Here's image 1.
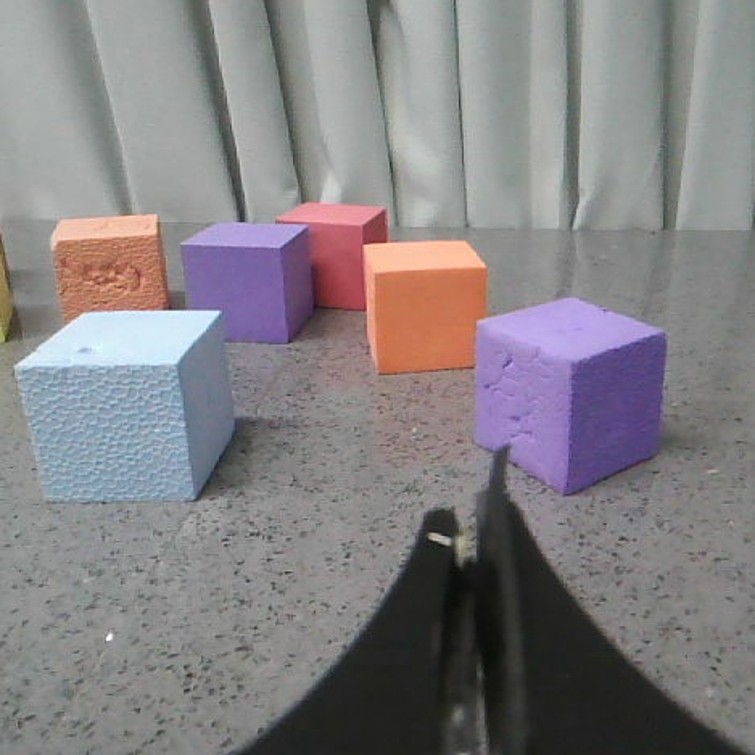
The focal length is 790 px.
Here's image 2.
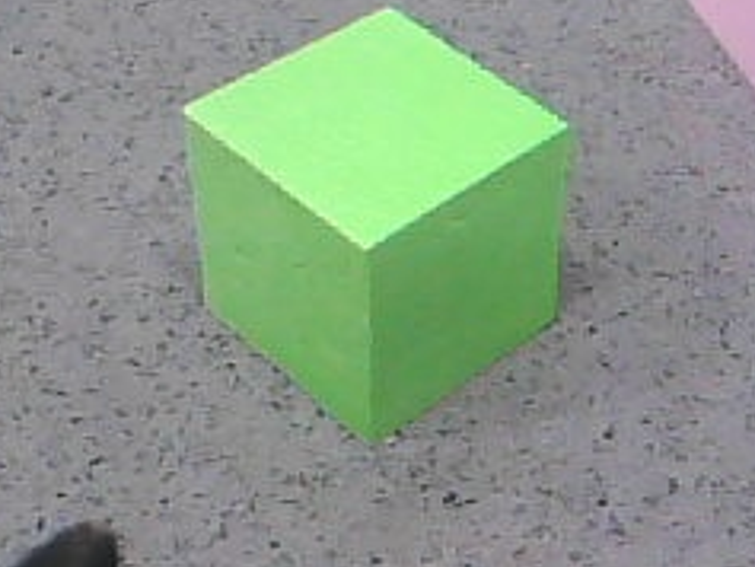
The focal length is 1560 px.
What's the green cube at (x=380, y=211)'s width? Roughly 92mm
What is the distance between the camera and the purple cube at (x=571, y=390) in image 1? Roughly 302mm
